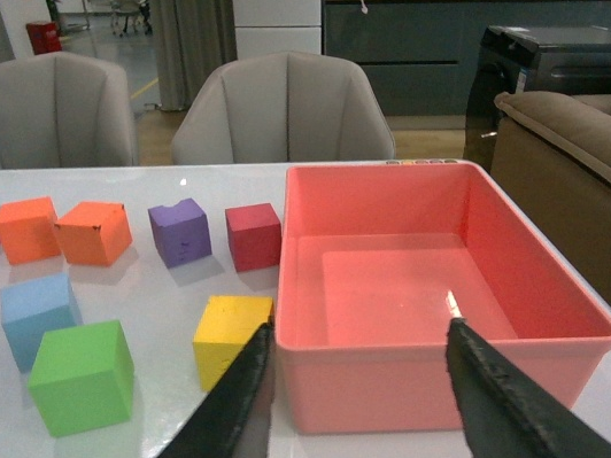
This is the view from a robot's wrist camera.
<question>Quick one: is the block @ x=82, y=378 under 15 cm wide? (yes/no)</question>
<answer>Yes</answer>
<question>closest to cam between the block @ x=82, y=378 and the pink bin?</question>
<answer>The block</answer>
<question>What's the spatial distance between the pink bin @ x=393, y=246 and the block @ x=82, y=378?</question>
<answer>40.4 cm</answer>
